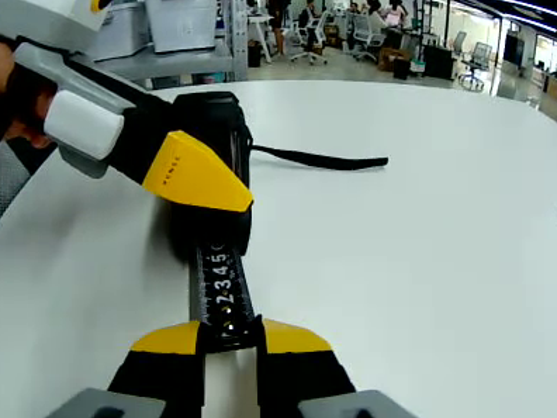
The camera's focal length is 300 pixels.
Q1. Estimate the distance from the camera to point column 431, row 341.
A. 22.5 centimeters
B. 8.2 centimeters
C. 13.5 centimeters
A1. C

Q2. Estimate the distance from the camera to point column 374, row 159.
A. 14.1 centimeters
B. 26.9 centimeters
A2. B

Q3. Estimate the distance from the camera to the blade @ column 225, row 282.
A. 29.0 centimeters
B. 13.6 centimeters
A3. B

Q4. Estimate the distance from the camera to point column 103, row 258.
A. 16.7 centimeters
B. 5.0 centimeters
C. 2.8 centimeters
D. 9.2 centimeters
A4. A

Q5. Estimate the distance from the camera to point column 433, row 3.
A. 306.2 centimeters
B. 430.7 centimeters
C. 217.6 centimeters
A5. B

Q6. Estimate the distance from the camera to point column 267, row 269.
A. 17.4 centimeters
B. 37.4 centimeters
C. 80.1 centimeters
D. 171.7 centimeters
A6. A

